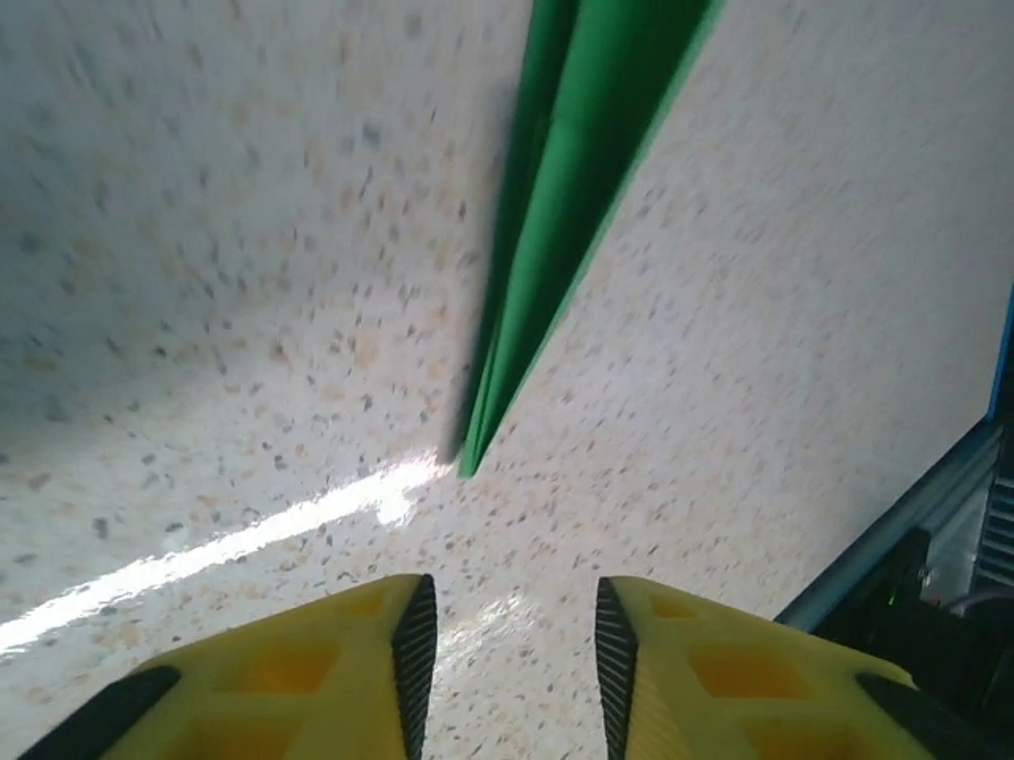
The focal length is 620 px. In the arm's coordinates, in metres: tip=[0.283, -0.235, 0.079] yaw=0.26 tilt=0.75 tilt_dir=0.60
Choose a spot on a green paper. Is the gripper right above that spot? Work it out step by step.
Green paper: at (607, 62)
Spot straight below the gripper: (319, 470)
Offset right in the image ≈ 0.091 m
Offset up in the image ≈ 0.100 m
Image right, in the arm's axes = (cos(yaw), sin(yaw)) = (cos(0.26), sin(0.26)) = (0.966, 0.257)
Image up, in the arm's axes = (-sin(yaw), cos(yaw)) = (-0.257, 0.966)
Move = offset right × image right + offset up × image up = 0.091 × (0.966, 0.257) + 0.100 × (-0.257, 0.966) = (0.062, 0.120) m
Goal = tip + move = (0.283, -0.235) + (0.062, 0.120) = (0.345, -0.115) m
Length of the move = √(0.062² + 0.120²) = 0.135 m
Lined up (within 0.02 m)? 0.135 ≥ 0.02, so no
